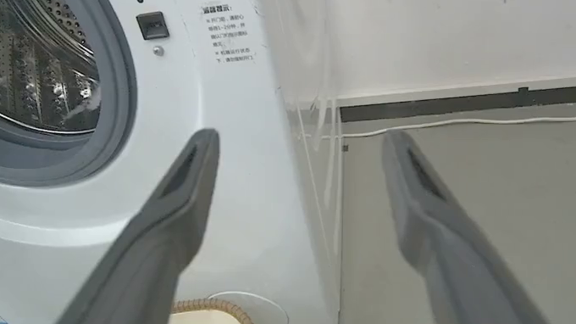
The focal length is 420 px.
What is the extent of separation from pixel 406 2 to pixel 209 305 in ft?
2.115

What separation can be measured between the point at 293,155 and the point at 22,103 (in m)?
0.472

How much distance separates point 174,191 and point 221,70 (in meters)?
0.253

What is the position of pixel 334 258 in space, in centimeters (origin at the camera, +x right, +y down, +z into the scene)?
(6.6, 13.6, 61.1)

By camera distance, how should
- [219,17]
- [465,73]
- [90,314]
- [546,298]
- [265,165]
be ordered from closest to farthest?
[90,314], [219,17], [265,165], [546,298], [465,73]

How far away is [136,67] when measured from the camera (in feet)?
1.184

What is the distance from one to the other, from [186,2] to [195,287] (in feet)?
1.191

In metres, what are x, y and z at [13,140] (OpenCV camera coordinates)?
(-0.357, -0.028, 0.532)

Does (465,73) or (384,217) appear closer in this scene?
(384,217)

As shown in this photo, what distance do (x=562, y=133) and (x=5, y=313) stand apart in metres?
1.053

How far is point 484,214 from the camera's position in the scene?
723mm

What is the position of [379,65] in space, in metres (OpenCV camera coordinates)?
(0.196, -0.209, 0.876)

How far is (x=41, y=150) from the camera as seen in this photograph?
1.692ft

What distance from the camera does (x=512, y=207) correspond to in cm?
71.9

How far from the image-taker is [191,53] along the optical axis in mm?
325

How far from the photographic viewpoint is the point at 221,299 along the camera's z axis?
54.0cm

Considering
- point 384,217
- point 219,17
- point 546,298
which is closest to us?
point 219,17

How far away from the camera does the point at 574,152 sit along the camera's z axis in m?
0.782

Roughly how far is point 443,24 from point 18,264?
0.826m

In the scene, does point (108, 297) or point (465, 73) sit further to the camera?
point (465, 73)

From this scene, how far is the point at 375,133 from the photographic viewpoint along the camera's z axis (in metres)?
0.933

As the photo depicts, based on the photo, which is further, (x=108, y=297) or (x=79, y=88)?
(x=79, y=88)

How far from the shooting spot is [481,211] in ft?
2.385
